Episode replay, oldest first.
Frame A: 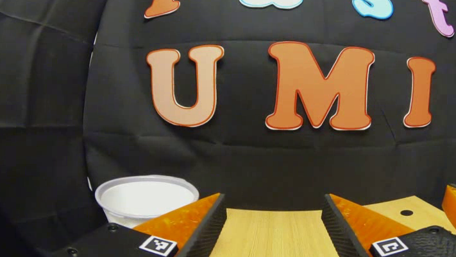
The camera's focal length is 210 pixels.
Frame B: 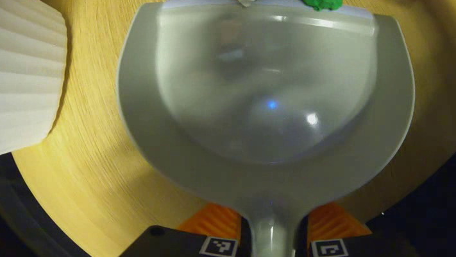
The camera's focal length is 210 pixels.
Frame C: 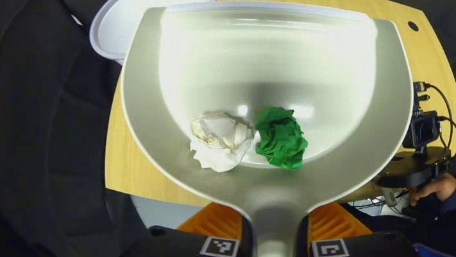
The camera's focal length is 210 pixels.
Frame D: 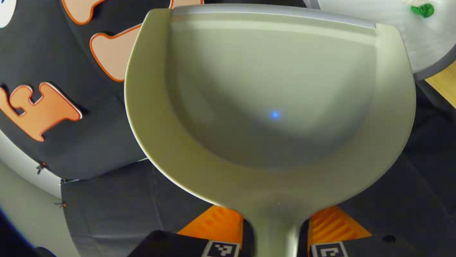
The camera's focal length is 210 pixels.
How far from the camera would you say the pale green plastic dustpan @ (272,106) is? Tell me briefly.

Around 109 millimetres.

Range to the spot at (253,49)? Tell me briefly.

It's 99 millimetres away.

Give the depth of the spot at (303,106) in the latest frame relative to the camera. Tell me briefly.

105 millimetres or so.

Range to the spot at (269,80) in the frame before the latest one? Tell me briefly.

The spot at (269,80) in the frame before the latest one sits about 162 millimetres away.

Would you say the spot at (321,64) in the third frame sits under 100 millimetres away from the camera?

No.

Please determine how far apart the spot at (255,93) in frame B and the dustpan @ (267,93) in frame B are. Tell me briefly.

Approximately 11 millimetres.

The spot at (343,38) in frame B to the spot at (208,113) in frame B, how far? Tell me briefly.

Around 169 millimetres.

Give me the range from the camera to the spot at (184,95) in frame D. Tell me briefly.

Close to 117 millimetres.

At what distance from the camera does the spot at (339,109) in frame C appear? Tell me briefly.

150 millimetres or so.

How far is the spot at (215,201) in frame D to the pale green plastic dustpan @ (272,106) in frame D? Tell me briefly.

Somewhere around 64 millimetres.

